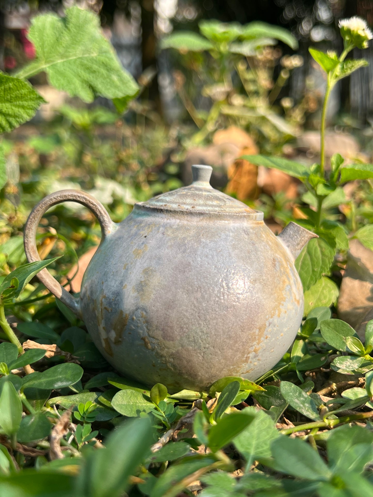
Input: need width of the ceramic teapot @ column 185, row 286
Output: ~12.4 cm
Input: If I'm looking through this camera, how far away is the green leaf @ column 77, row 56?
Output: ~41.7 cm
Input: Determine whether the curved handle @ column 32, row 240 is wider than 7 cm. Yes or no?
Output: no
